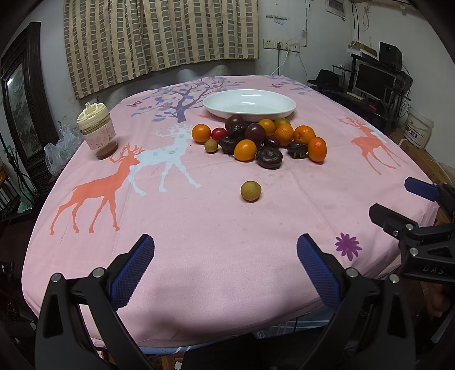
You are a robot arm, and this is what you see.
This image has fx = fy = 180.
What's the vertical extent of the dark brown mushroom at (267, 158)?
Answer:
about 17 mm
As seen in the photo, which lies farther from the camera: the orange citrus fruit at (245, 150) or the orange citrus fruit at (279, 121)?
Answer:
the orange citrus fruit at (279, 121)
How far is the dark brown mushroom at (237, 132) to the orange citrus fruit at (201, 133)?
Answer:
about 71 mm
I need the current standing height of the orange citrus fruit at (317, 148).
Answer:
about 35 mm
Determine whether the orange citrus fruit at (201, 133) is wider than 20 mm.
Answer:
yes
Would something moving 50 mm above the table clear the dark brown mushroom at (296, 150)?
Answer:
yes
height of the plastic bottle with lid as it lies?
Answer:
about 119 mm
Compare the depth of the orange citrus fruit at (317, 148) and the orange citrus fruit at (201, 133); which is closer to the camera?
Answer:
the orange citrus fruit at (317, 148)
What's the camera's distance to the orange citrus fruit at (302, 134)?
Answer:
about 286 mm
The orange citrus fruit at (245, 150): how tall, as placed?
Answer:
about 26 mm
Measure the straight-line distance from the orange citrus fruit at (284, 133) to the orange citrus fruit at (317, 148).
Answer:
about 68 mm
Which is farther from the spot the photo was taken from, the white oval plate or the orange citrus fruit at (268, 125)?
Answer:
the white oval plate
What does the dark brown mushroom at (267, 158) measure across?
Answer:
about 42 mm
